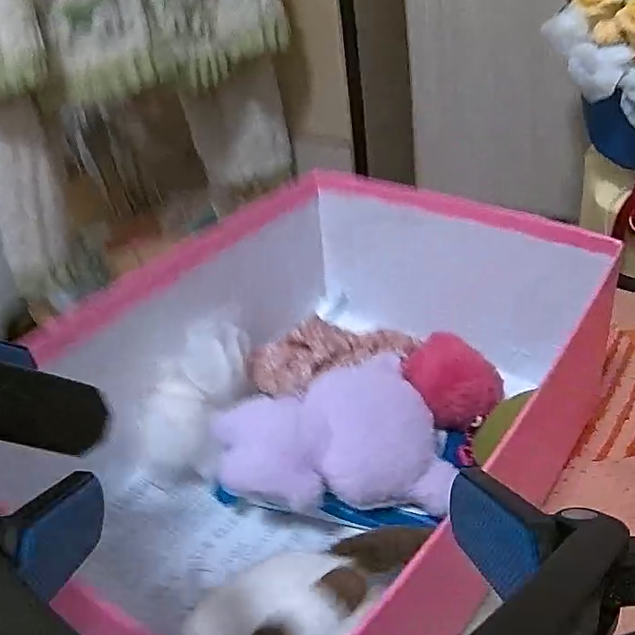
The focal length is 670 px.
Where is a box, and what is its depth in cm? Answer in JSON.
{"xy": [363, 253], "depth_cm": 42.8}
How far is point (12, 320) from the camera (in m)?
1.644
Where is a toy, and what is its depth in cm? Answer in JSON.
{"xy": [452, 375], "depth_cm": 33.4}
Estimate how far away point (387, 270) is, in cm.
42.1
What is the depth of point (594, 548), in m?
0.083
